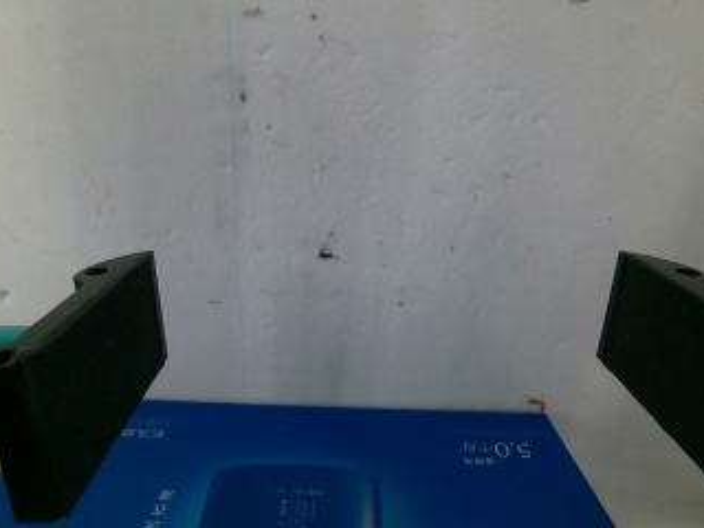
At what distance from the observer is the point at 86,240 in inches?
8.27

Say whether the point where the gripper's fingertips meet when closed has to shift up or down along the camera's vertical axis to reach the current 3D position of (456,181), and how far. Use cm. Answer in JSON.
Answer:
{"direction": "up", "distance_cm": 4.3}

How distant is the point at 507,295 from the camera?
0.226 meters

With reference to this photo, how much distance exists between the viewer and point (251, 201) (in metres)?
0.207

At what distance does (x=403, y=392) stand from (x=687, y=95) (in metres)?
0.180

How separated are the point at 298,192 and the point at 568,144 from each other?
0.384 ft

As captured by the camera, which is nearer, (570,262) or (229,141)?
(229,141)

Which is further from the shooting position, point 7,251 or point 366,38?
point 7,251

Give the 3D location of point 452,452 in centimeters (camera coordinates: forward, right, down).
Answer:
(21.6, 4.5, 8.5)

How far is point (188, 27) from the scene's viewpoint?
184 mm

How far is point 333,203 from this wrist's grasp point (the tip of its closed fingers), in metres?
0.102

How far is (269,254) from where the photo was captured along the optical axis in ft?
0.706

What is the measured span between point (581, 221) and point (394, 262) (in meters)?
0.086

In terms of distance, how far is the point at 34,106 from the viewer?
0.628 ft

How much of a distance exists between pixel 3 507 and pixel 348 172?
0.184m

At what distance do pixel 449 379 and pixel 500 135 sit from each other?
119 mm

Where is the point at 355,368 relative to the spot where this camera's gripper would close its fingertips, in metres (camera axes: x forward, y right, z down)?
(0.122, -0.005, 0.044)

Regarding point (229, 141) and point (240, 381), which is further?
point (240, 381)

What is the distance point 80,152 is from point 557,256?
215 mm

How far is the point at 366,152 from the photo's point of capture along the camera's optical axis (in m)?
0.203

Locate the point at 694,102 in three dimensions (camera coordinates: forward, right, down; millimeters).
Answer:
(201, 142, -67)

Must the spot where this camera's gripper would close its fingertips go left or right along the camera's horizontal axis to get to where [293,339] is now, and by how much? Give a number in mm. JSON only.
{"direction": "left", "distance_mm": 35}

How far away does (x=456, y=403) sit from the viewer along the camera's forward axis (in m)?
0.245

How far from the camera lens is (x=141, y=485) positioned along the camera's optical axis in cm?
18.6

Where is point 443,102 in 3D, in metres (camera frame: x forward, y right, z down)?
(0.197, 0.037, -0.067)
